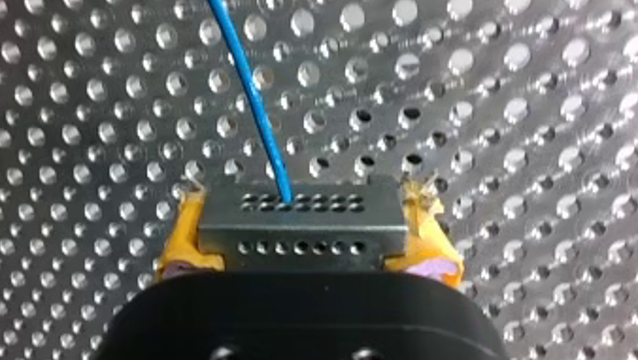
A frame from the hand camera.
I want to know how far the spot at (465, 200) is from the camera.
9.5 inches from the camera.

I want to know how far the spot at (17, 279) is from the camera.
12.5 inches from the camera.

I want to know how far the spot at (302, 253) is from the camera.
4.7 inches from the camera.

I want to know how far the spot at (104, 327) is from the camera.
12.3 inches from the camera.

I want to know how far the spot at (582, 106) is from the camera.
8.5 inches from the camera.

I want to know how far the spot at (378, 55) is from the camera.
8.8 inches from the camera.

